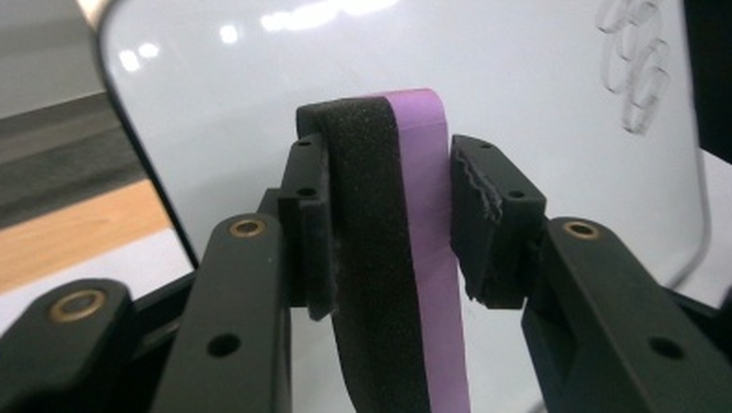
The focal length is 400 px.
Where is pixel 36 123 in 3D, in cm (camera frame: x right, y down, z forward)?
(-108.3, -27.4, 130.7)

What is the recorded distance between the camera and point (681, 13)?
12.52 inches

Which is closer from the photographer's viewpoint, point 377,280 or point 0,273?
point 377,280

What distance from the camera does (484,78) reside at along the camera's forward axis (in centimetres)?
22.7

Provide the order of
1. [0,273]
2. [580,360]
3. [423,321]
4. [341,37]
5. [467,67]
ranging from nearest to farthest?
1. [580,360]
2. [423,321]
3. [341,37]
4. [467,67]
5. [0,273]

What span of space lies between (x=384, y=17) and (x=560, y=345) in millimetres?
169

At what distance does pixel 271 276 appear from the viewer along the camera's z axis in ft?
0.212

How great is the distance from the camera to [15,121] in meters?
1.262

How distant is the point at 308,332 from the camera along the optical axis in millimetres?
186

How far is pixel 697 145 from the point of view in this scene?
1.145ft

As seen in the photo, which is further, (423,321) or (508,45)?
(508,45)

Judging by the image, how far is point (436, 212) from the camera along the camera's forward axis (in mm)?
114

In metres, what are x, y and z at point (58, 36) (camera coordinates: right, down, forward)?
(-0.936, -0.519, 1.211)

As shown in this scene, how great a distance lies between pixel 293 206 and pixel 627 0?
0.319 m

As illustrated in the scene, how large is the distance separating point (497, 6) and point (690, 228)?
0.279 meters

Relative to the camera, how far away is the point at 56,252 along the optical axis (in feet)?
1.229

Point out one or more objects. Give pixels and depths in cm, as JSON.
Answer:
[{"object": "board", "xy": [529, 67], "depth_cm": 24.3}, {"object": "eraser", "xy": [408, 262], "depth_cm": 11.2}]

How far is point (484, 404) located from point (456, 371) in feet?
0.487
